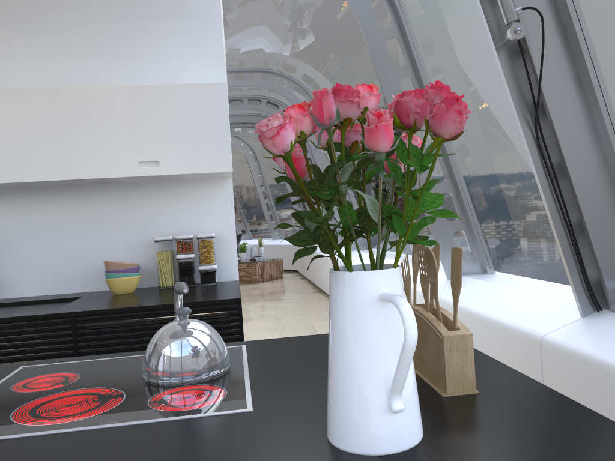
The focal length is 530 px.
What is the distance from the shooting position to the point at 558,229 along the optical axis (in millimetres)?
2373

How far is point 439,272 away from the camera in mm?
4256

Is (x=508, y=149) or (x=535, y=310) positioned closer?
(x=535, y=310)

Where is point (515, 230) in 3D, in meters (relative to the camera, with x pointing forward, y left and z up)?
(3.35, -1.31, 0.00)

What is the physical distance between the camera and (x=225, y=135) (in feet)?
10.0

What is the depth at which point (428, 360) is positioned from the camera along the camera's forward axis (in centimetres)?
117

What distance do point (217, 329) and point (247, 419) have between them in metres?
1.64

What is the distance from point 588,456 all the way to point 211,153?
258 cm

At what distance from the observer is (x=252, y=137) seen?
1145 centimetres

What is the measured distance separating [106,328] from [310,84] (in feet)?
16.7

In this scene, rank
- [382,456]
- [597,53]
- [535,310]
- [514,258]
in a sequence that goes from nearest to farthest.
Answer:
[382,456]
[597,53]
[535,310]
[514,258]

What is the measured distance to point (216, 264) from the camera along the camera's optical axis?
3.31 m

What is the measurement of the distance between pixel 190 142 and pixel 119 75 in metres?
0.73

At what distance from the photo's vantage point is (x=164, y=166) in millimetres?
3018

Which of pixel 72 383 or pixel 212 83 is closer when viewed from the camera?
pixel 72 383

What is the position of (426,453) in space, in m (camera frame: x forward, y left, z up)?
(0.82, -0.18, -0.35)

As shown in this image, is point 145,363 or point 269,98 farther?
point 269,98

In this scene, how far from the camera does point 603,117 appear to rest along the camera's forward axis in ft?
7.37

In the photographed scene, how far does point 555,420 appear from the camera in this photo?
0.92m

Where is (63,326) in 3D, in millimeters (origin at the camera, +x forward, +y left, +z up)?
(2509, 1150, -454)

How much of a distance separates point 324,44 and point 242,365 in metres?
4.76

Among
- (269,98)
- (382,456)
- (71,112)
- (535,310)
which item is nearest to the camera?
(382,456)

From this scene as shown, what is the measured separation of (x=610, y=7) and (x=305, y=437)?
79.7 inches
